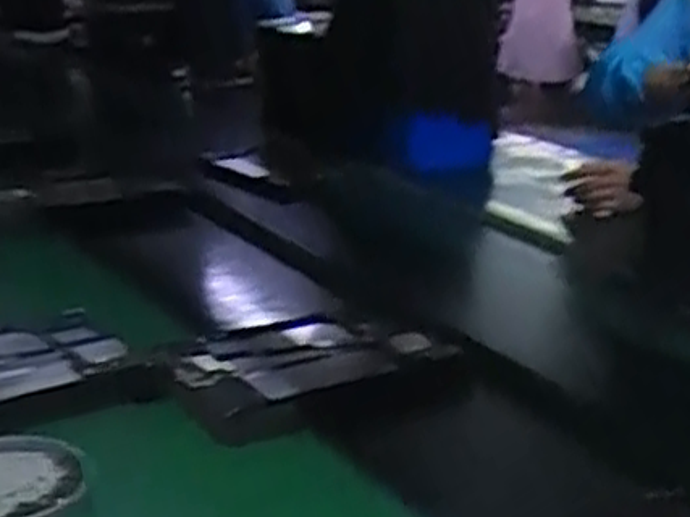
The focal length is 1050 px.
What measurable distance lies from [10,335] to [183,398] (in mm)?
170

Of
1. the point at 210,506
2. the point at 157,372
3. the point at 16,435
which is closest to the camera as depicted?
the point at 210,506

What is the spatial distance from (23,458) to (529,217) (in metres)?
0.96

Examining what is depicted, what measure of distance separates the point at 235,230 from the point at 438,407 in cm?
54.2

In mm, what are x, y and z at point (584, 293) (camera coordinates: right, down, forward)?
(331, 48, 1450)

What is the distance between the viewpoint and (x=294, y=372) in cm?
92.7

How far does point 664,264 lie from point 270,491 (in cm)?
77.5

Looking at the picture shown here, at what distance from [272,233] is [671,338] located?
22.67 inches

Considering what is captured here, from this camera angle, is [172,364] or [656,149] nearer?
[172,364]

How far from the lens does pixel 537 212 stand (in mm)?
1595

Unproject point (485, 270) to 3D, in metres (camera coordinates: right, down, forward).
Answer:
(0.211, 0.018, 1.574)

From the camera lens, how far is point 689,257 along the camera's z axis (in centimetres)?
131.4

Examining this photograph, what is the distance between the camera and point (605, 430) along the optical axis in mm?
986

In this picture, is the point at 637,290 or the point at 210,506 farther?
the point at 637,290

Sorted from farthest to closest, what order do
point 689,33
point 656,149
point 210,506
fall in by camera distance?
point 689,33
point 656,149
point 210,506

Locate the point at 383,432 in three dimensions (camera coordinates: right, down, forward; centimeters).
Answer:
(3.5, 15.7, 94.5)

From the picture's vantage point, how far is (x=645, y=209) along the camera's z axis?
1.29 metres

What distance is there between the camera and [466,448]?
1.00 meters

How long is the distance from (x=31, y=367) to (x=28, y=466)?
6.85 inches

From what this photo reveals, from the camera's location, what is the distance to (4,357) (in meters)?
0.89

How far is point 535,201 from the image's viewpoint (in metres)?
1.60

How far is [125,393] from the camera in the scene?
0.85m

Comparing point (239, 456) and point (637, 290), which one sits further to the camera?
point (637, 290)
